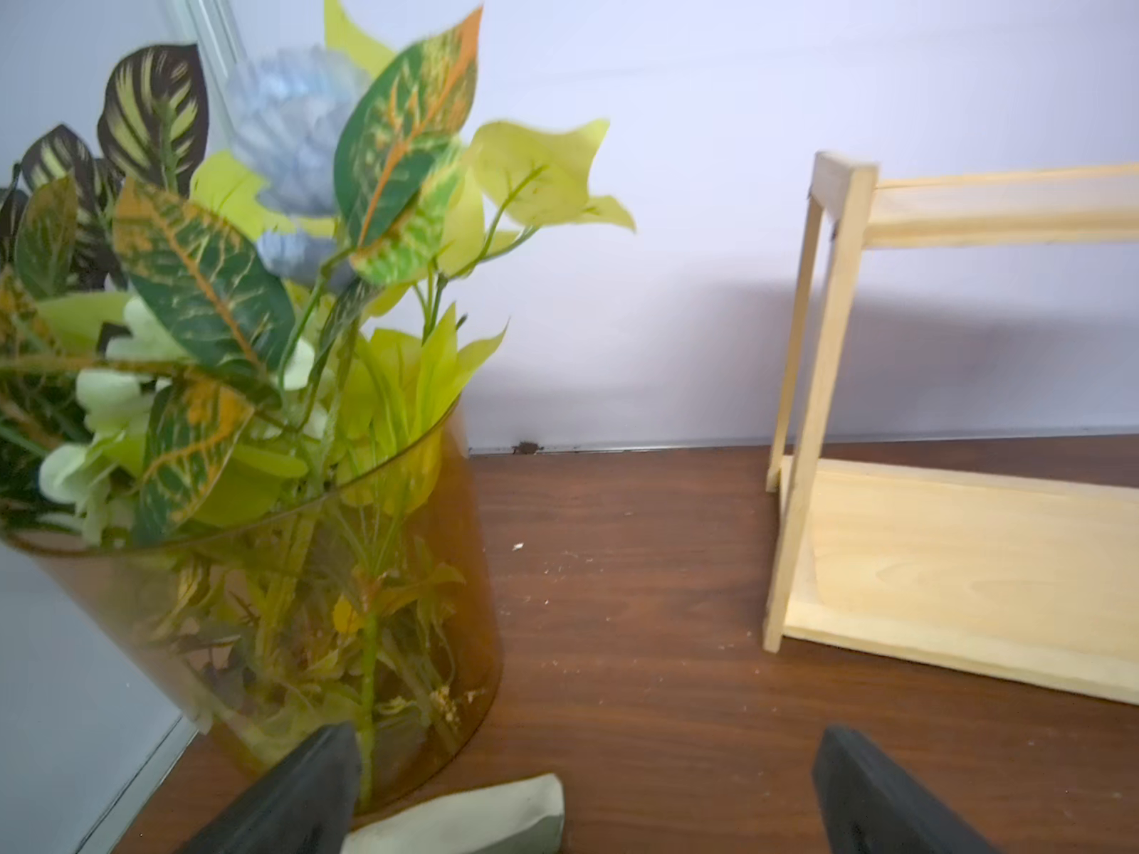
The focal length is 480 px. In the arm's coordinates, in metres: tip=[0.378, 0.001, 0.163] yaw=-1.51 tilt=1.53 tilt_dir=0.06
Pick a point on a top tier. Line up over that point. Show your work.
Top tier: pixel (977, 206)
Where the gripper would land: below the picture
Offset right in the picture ≈ 0.155 m
Offset up in the picture ≈ 0.138 m
Picture right, in the arm's axes = (cos(yaw), sin(yaw)) = (cos(-1.51), sin(-1.51)) = (0.061, -0.998)
Picture up, in the arm's axes = (-sin(yaw), cos(yaw)) = (0.998, 0.061)
Move = offset right · picture right + offset up · picture up = 0.155 · (0.061, -0.998) + 0.138 · (0.998, 0.061) = (0.147, -0.146) m
Goal = tip + move = (0.378, 0.001) + (0.147, -0.146) = (0.525, -0.145) m
Distance to move = √(0.147² + (-0.146)²) = 0.207 m
Lined up to begin with (within 0.02 m)? 0.207 ≥ 0.02, so no
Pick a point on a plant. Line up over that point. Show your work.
Plant: pixel (142, 371)
Where the gripper would land: below the picture
Offset right in the picture ≈ -0.115 m
Offset up in the picture ≈ 0.068 m
Picture right, in the arm's axes = (cos(yaw), sin(yaw)) = (cos(-1.51), sin(-1.51)) = (0.061, -0.998)
Picture up, in the arm's axes = (-sin(yaw), cos(yaw)) = (0.998, 0.061)
Move = offset right · picture right + offset up · picture up = -0.115 · (0.061, -0.998) + 0.068 · (0.998, 0.061) = (0.061, 0.119) m
Goal = tip + move = (0.378, 0.001) + (0.061, 0.119) = (0.439, 0.120) m
Distance to move = √(0.061² + 0.119²) = 0.134 m
Lined up to begin with (within 0.02 m)? 0.134 ≥ 0.02, so no
